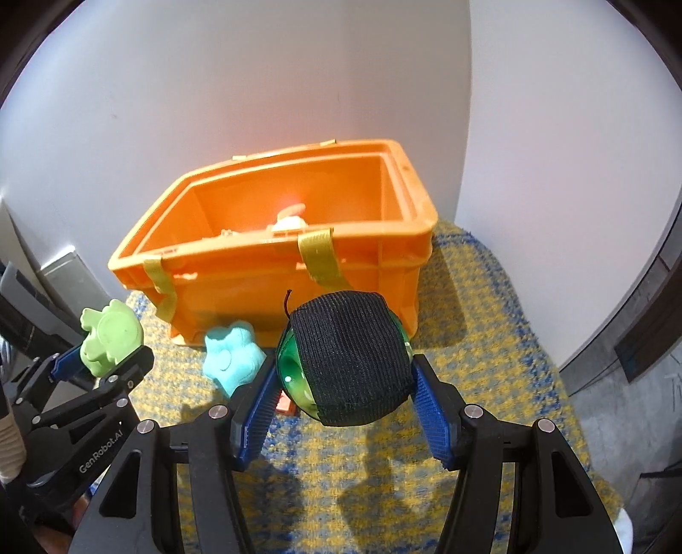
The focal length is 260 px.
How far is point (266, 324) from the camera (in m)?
0.257
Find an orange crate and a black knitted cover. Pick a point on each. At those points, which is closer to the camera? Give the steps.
Orange crate: at (363, 191), depth ~ 31.8 cm
Black knitted cover: at (349, 341), depth ~ 9.7 cm
Comparison: 9.7 < 31.8
Answer: black knitted cover
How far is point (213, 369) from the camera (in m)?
0.204
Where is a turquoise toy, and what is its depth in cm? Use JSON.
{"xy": [230, 356], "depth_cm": 20.6}
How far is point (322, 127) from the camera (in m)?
0.341
